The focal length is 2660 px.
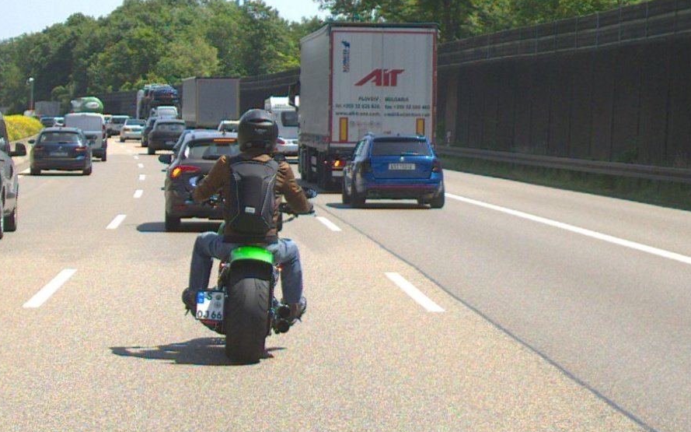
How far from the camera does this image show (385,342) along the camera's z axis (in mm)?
19048

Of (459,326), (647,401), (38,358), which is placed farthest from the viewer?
(459,326)

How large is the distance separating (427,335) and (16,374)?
4.15 m

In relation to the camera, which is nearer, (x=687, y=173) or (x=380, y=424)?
(x=380, y=424)

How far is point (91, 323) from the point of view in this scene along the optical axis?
20710 mm

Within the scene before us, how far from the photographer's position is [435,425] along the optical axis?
13.8 m

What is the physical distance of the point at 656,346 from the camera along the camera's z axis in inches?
747

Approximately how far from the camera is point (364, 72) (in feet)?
205

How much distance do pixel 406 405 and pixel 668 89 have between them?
185 ft

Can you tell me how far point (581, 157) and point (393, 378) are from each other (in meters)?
60.0

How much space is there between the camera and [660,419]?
46.6 feet

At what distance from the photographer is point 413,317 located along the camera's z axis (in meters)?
21.6

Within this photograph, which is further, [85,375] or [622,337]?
[622,337]

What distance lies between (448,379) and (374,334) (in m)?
3.54

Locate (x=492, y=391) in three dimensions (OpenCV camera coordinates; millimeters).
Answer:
(856, 1013, 15586)

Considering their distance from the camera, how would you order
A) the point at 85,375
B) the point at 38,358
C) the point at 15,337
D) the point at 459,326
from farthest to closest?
1. the point at 459,326
2. the point at 15,337
3. the point at 38,358
4. the point at 85,375

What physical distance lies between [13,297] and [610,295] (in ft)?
18.1

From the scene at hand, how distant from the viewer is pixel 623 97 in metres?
77.1

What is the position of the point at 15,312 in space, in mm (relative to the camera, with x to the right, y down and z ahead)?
(-2669, 775, 21491)

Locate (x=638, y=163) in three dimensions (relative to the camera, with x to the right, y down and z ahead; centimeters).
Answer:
(733, -130, 6677)

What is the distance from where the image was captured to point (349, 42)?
62.3 meters

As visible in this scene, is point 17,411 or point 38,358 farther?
point 38,358

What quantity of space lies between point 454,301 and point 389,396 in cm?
849
